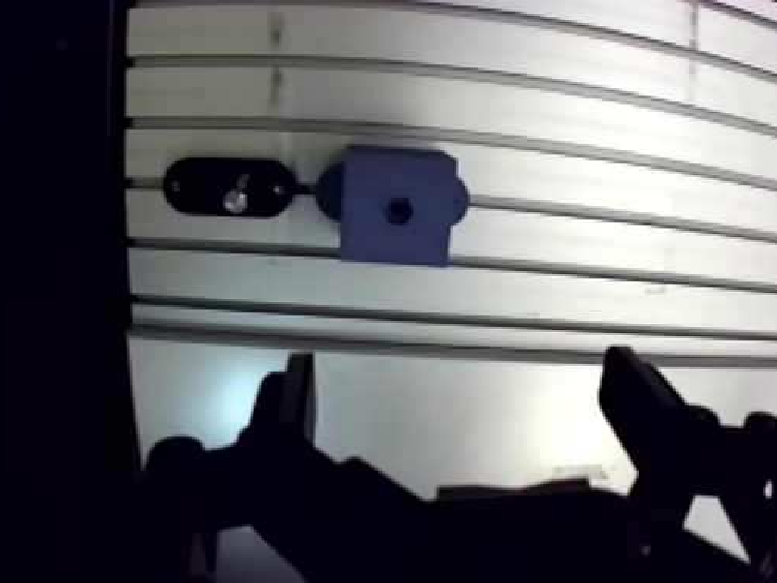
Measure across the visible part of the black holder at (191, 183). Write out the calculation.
Physical span: about 11.7 cm
Edge pixels: (161, 183), (309, 190)
Apparent span = sqrt((309 - 161)^2 + (190 - 183)^2) = 148 px
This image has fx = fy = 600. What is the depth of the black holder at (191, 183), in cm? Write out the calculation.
Depth = focal length * physical span / apparent span = 600 * 11.7 / 148 = 47.4 cm
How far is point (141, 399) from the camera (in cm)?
50.4
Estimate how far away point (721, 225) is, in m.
0.47
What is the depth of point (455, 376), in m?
0.50
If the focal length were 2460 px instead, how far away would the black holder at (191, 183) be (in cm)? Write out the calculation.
Depth = focal length * physical span / apparent span = 2460 * 11.7 / 148 = 194.5 cm
